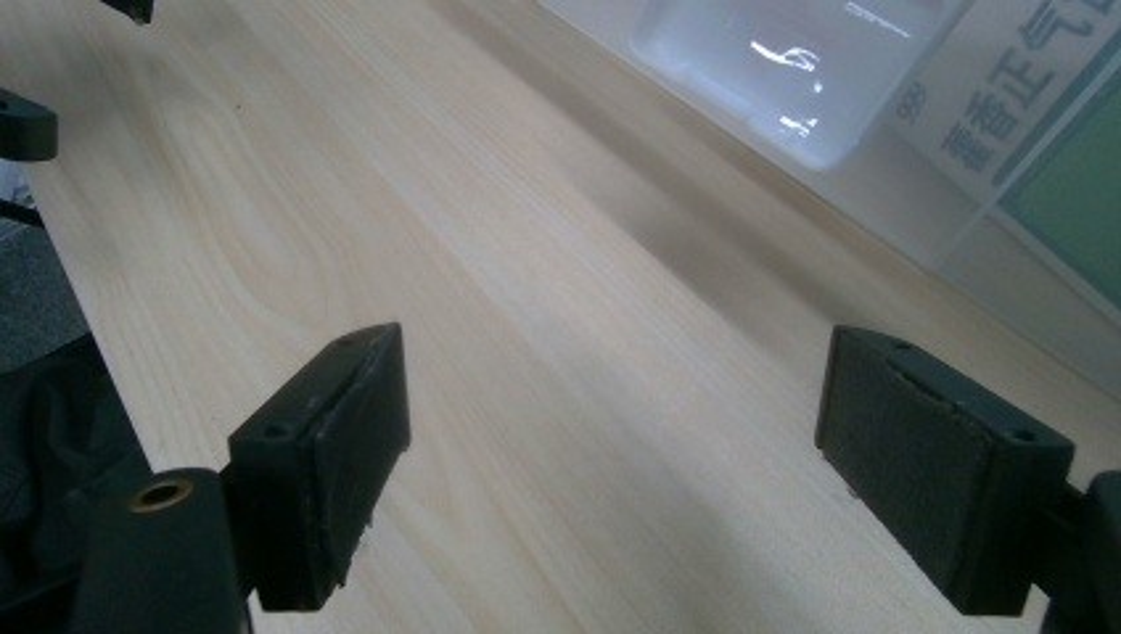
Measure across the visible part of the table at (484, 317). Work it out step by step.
Real size ≈ 28.8 cm
Edges: (91, 317), (990, 317)
Size in pixels = 990 − 91 = 899 px
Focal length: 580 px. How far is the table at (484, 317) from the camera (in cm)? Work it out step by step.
Depth = focal length × real size ÷ size in pixels = 580 × 28.8 ÷ 899 = 18.6 cm
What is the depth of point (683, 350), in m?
0.171
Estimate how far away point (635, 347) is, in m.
0.173
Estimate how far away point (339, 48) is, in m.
0.250
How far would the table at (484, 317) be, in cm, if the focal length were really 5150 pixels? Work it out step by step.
Depth = focal length × real size ÷ size in pixels = 5150 × 28.8 ÷ 899 = 165.0 cm
